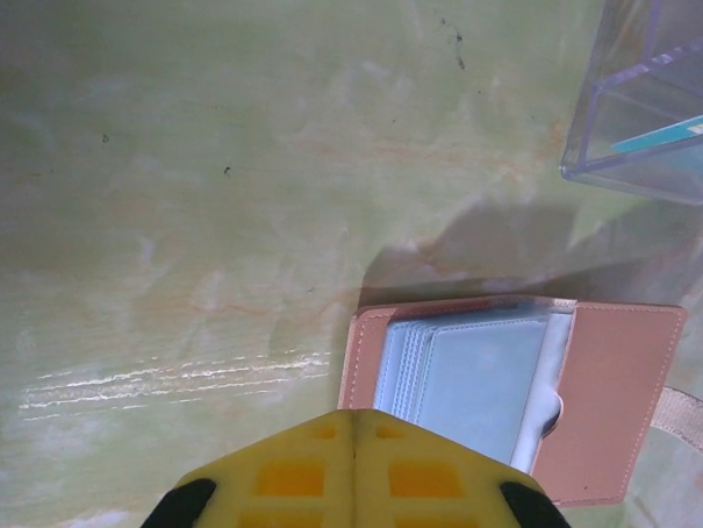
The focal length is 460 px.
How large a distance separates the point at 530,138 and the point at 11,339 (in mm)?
167

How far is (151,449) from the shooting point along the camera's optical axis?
0.434ft

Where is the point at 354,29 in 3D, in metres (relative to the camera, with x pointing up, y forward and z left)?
(0.063, 0.122, -0.001)

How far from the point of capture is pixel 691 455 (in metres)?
0.315

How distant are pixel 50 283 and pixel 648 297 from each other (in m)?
0.254

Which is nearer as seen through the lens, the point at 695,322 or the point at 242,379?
the point at 242,379

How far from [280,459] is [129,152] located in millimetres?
79

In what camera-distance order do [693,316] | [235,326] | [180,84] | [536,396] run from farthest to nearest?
[693,316]
[536,396]
[235,326]
[180,84]

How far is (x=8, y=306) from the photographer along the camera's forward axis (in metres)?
0.105

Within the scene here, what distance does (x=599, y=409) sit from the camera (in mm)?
203

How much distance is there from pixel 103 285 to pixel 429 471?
0.293 feet

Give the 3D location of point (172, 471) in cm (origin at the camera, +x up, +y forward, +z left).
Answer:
(-6.3, 13.8, 5.4)

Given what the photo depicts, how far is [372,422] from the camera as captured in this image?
0.083 metres

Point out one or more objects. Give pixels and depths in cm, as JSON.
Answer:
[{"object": "bench", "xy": [153, 159], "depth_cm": 11.0}, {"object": "wallet", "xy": [611, 392], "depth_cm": 20.2}]

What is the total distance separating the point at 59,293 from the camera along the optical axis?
0.109 m

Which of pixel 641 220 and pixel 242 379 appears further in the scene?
pixel 641 220

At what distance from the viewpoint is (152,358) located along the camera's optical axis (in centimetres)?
12.5

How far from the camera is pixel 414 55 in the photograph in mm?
132
